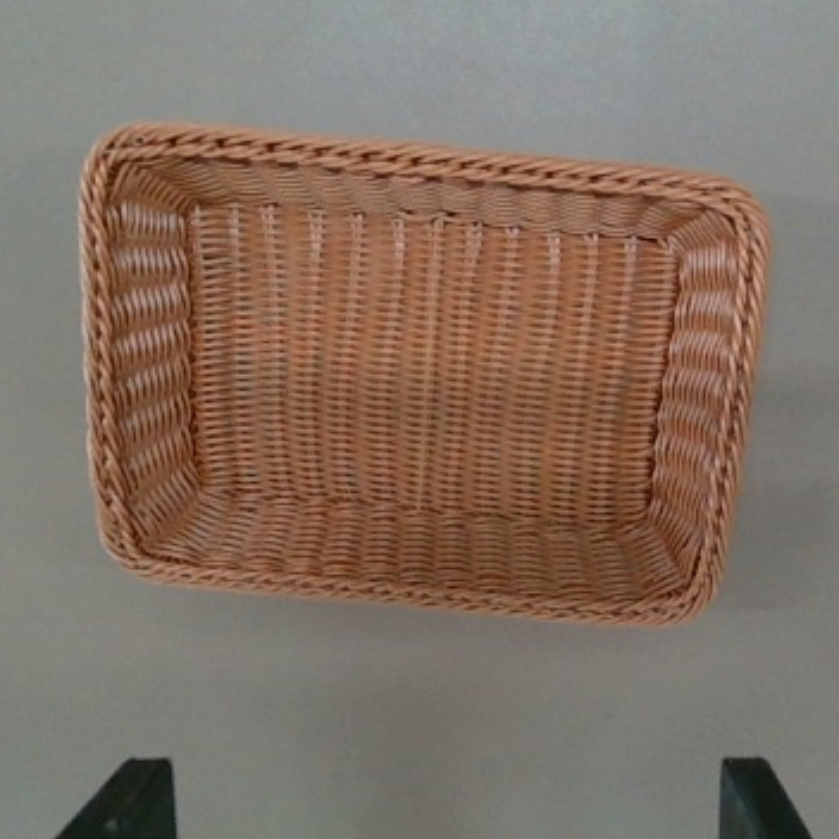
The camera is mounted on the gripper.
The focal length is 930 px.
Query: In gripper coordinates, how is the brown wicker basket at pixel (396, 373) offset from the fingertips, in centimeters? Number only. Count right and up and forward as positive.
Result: -5.5, 6.2, 38.4
